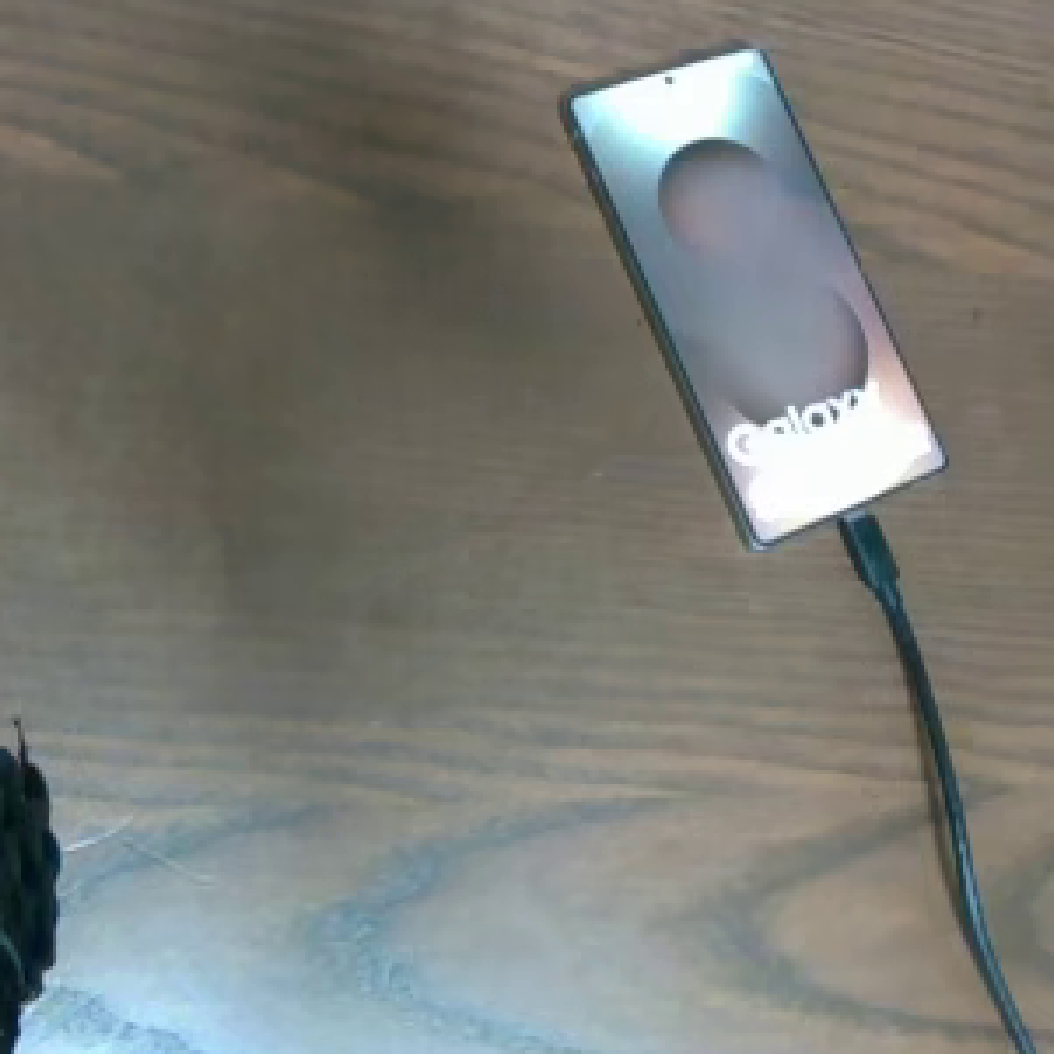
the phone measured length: 160 mm
